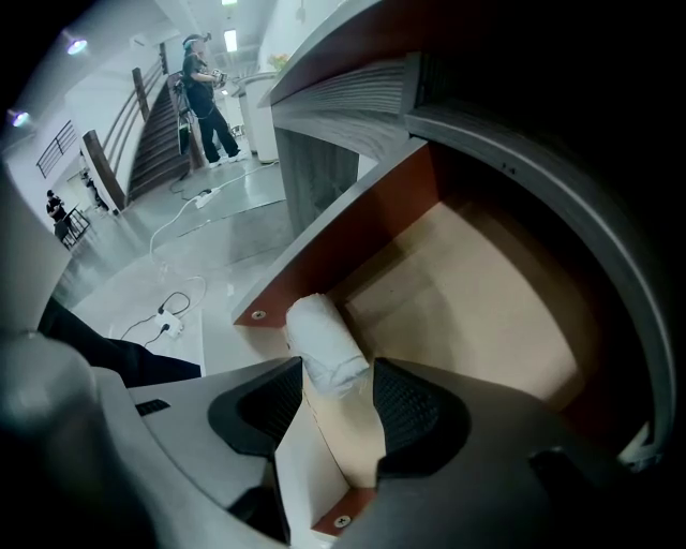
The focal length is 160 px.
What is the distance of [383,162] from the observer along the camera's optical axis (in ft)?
0.25

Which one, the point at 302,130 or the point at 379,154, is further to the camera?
the point at 302,130

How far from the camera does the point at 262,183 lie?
0.86 meters

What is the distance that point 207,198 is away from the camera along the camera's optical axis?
2.387 feet

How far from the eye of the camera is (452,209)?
0.314 feet

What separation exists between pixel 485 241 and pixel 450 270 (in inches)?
1.19

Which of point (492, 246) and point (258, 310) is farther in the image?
point (258, 310)

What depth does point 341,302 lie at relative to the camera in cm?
12.7

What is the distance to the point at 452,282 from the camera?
9.0 centimetres

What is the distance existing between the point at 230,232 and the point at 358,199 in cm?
85.7

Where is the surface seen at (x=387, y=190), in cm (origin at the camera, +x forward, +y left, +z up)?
(8.2, -2.4, 4.8)

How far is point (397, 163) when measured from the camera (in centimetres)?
7.1

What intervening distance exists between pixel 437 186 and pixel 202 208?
1103 mm

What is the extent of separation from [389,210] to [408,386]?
0.311 feet

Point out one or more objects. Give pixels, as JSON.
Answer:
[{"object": "person", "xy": [204, 98]}, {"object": "open desk drawer", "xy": [462, 290]}]

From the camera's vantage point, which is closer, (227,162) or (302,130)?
(302,130)

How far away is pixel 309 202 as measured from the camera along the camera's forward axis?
0.69 m

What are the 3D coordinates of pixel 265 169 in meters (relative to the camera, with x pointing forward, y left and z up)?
(1.042, 0.609, 0.828)
